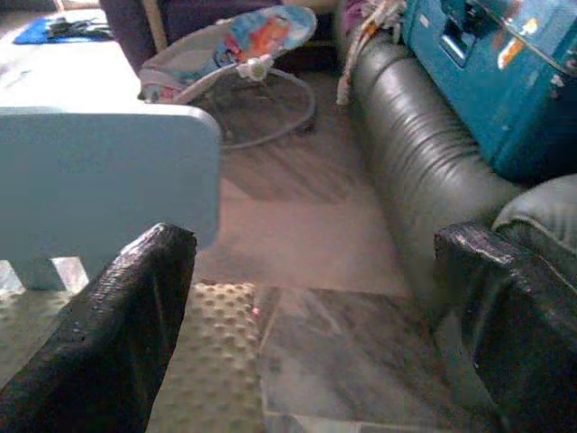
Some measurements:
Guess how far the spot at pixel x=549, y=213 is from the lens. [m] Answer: Roughly 0.430 m
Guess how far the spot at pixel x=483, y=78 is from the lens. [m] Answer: Roughly 0.611 m
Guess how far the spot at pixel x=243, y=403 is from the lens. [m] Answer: Roughly 0.396 m
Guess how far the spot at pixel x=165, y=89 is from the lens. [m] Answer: Roughly 1.284 m
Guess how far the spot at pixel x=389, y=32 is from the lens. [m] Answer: Roughly 1.015 m
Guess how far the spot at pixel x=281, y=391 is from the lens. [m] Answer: Roughly 0.797 m
